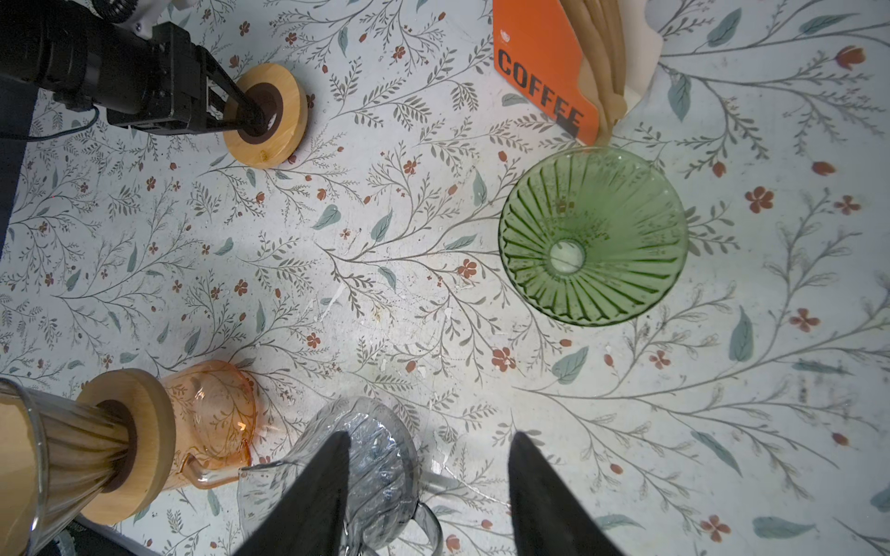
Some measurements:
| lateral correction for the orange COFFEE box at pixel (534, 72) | right |
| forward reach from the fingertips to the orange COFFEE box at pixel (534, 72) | 21.4 centimetres |
